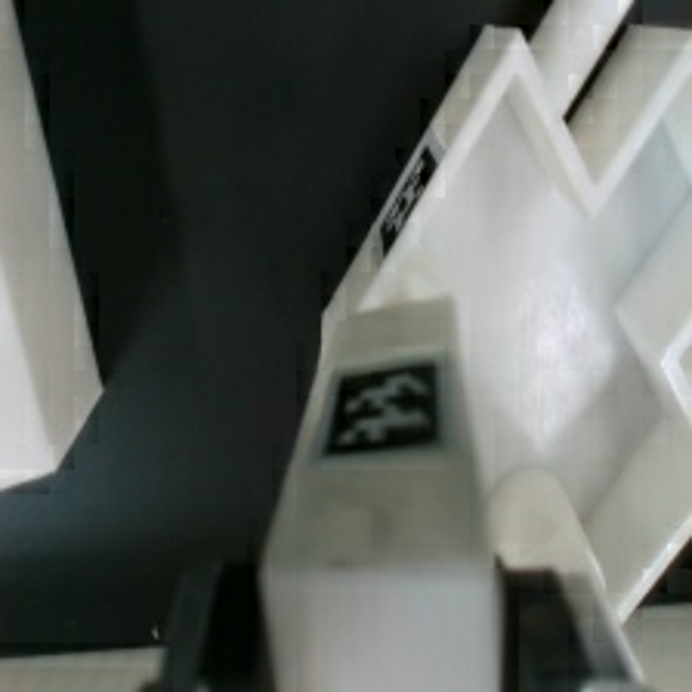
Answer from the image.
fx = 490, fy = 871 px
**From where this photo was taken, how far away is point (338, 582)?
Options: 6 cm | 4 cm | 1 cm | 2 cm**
6 cm

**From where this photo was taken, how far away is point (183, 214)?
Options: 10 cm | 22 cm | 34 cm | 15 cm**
15 cm

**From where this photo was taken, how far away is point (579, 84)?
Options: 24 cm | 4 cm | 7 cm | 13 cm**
13 cm

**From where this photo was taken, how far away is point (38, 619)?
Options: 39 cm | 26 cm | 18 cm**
18 cm

